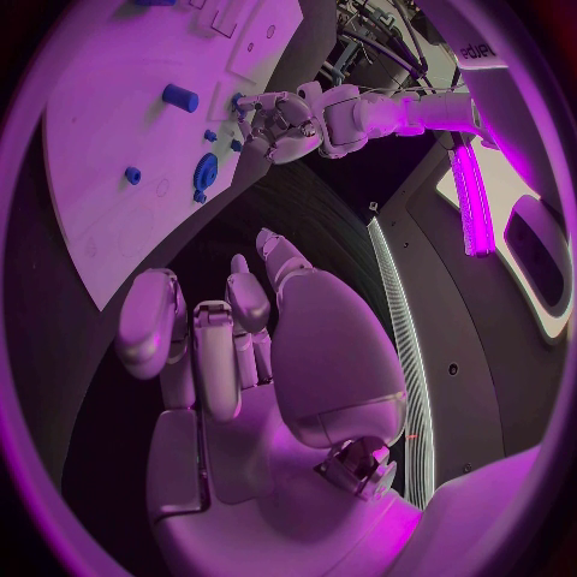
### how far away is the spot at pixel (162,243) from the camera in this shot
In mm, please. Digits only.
246

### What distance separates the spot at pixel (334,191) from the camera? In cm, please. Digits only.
251.4

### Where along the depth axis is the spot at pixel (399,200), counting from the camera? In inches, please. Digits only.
83.0

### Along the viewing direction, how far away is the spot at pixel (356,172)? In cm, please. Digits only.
230.8

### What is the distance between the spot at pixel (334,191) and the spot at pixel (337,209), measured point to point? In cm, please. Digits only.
57.1

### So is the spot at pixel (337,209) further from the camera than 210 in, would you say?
No

